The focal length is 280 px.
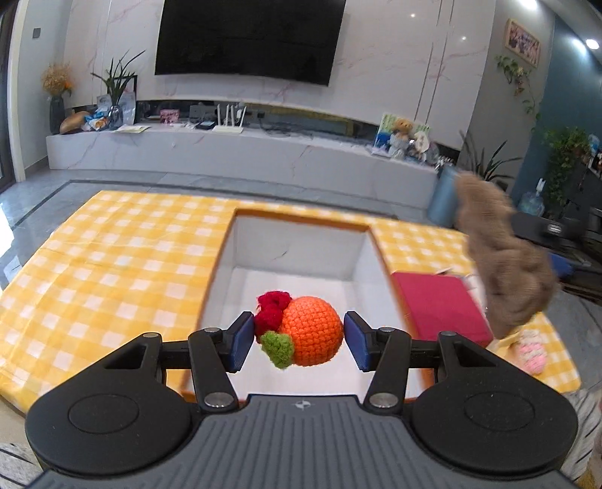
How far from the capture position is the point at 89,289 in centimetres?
37.1

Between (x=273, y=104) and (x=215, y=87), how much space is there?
442 mm

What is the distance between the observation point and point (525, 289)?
14.1 centimetres

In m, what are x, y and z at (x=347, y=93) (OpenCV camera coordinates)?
(0.314, -1.107, 1.737)

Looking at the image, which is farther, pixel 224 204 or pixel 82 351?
pixel 224 204

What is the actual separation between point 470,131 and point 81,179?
3.04 metres

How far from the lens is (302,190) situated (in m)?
1.84

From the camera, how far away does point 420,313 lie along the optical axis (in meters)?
0.30

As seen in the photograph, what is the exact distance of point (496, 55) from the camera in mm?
1451

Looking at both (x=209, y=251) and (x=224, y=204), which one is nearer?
(x=209, y=251)

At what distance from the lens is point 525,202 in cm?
209.1

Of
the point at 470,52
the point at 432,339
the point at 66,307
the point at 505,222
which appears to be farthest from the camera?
the point at 470,52

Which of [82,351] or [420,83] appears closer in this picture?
[82,351]

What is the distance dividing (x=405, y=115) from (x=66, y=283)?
84.84 inches

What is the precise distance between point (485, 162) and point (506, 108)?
559 mm

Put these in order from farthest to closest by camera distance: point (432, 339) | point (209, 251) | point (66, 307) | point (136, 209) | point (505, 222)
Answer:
1. point (136, 209)
2. point (209, 251)
3. point (66, 307)
4. point (432, 339)
5. point (505, 222)

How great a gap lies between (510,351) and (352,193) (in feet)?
5.33

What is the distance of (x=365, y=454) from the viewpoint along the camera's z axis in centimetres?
4.6

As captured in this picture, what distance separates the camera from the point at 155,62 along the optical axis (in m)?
1.49

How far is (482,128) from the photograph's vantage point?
72.52 inches

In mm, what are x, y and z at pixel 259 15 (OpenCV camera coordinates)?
(-276, -1500, 1308)

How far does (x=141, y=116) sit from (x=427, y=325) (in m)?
2.31

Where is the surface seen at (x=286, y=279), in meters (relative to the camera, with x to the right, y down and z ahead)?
(-0.029, 0.048, 0.481)
